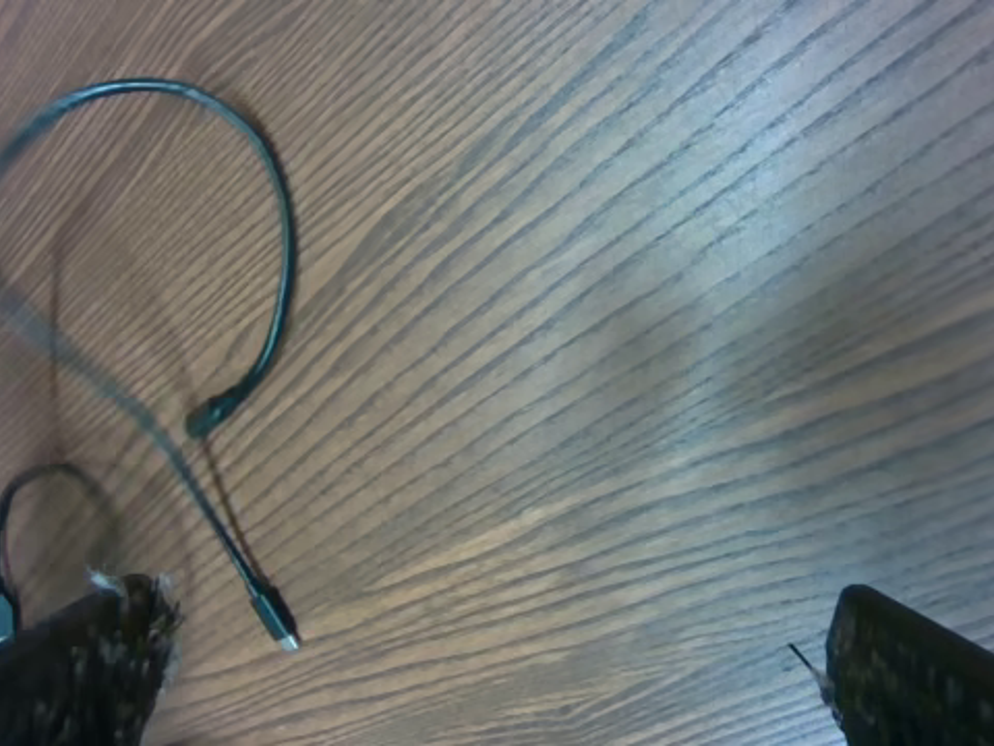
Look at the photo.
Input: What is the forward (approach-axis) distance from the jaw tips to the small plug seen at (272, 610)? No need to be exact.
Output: ~16 cm
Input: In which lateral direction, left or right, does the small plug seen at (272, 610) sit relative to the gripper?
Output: left
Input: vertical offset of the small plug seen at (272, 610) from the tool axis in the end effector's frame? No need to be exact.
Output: 15 cm down
